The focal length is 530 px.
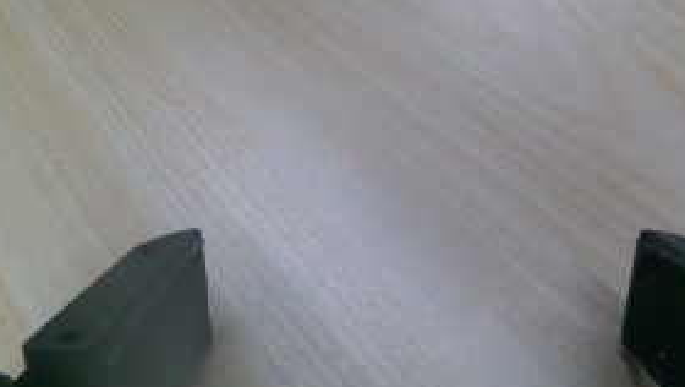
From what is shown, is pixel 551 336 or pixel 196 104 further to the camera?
pixel 196 104

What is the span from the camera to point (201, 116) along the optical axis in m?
0.133

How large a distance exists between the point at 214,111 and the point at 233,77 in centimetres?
1.2

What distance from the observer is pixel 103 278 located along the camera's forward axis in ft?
0.244

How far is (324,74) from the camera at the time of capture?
138mm

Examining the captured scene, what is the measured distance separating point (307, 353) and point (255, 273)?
20 millimetres

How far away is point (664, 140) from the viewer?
12.2 centimetres

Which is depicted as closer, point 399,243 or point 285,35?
point 399,243

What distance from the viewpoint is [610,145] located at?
0.122 meters

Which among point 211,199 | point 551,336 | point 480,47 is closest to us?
point 551,336

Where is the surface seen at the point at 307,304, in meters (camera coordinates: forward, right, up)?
(0.105, -0.007, -0.022)

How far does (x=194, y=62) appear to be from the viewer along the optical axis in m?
0.142

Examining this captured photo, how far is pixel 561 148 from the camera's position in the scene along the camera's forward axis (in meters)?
0.122

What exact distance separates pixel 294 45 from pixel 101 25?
54 mm

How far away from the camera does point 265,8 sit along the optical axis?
15.2 cm

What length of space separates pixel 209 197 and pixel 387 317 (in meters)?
0.048

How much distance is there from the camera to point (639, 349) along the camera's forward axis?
0.090 metres

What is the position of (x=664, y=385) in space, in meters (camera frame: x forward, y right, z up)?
(0.079, 0.050, -0.030)

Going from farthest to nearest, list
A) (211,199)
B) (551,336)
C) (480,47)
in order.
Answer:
1. (480,47)
2. (211,199)
3. (551,336)

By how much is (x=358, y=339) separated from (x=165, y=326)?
4.0 centimetres

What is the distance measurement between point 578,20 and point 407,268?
88 mm

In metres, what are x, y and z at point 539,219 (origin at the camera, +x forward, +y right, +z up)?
(0.113, 0.043, -0.006)

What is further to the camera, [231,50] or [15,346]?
[231,50]
